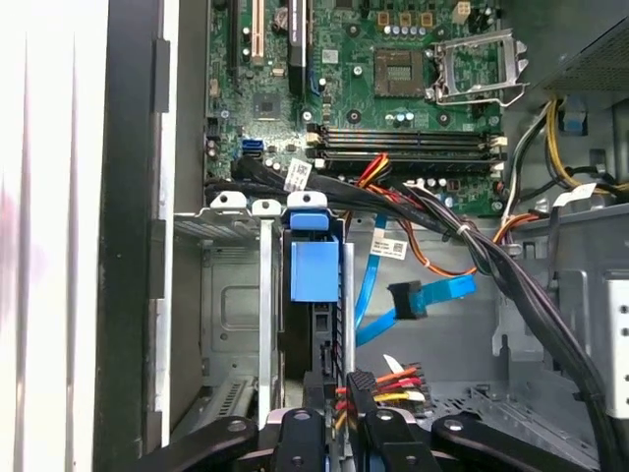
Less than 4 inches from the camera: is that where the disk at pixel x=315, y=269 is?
Nope.
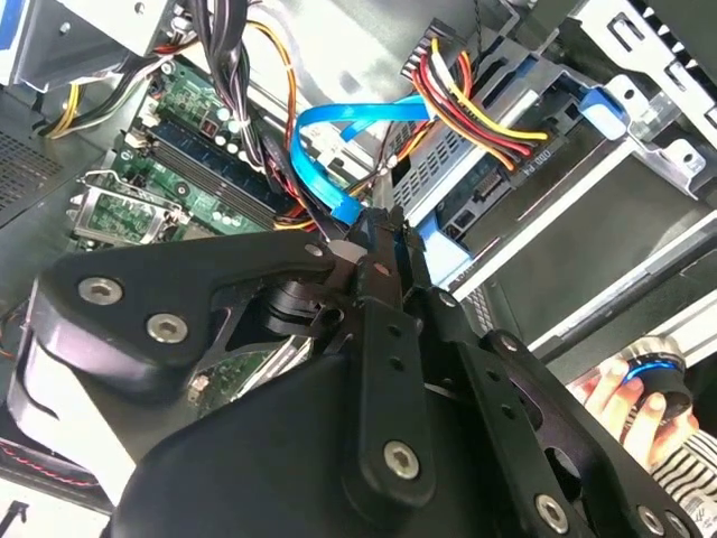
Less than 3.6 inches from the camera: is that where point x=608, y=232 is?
Nope.
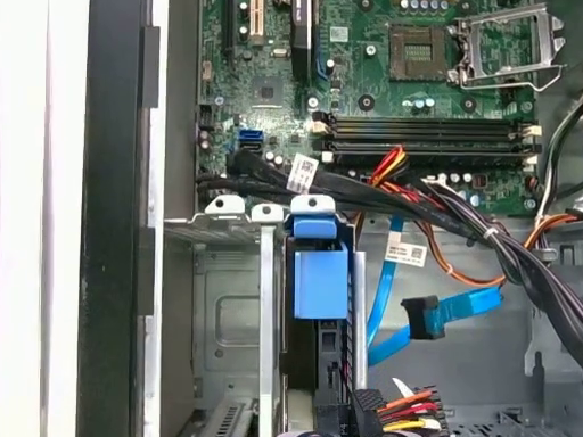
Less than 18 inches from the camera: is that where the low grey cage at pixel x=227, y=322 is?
Yep.
